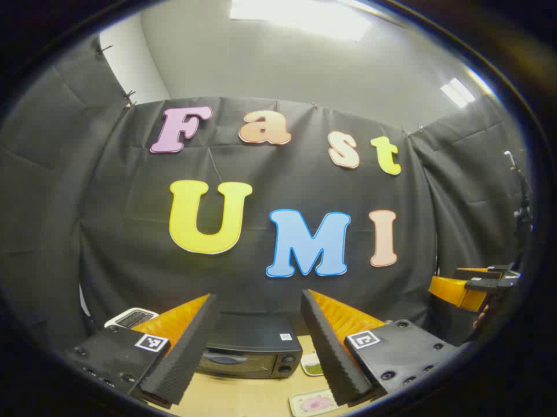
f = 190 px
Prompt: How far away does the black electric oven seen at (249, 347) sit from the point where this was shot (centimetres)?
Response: 33.9 cm.

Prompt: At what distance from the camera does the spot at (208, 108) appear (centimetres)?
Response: 82.3 cm.

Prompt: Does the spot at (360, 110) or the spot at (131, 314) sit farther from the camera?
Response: The spot at (360, 110).

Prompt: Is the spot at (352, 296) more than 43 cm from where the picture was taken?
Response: Yes.

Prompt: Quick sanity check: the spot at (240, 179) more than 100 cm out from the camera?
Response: No.

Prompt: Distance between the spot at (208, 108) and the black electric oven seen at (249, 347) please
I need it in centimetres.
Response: 117.6 cm.

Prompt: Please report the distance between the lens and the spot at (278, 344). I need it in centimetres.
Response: 36.8 cm.

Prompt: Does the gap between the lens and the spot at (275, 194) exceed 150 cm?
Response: No.

